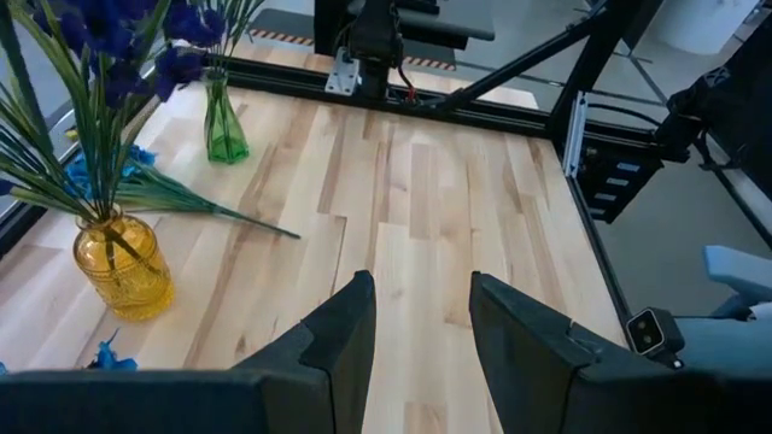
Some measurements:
What would it take, sideways and vertically, for the arm to point at the purple flower near (177,66)? left: 0.144 m and up: 0.063 m
How far do I need to slide sideways to line up with the yellow vase near (118,258)? left: 0.252 m
camera to the purple flower near (177,66) distance pls 0.244 m
How much distance separates the camera from the yellow vase near (118,258)? 0.345 m
